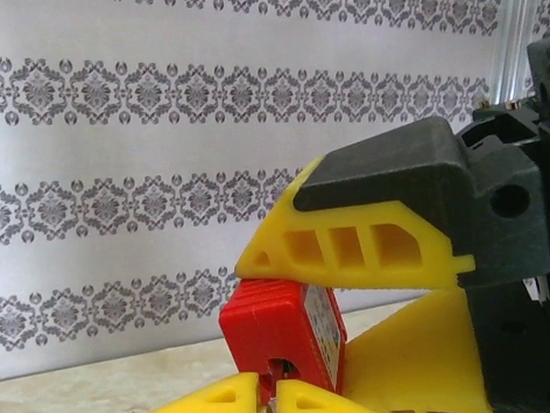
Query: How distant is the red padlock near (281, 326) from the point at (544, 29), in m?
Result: That's roughly 0.798 meters.
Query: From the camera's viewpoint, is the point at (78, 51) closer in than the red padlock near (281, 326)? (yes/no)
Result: no
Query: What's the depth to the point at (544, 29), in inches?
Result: The camera is 28.4 inches from the point at (544, 29).
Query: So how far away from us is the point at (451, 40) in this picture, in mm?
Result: About 728 millimeters.
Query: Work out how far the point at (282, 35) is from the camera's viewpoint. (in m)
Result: The point at (282, 35) sits about 0.614 meters away.
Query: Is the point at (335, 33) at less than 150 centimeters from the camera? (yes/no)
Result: yes
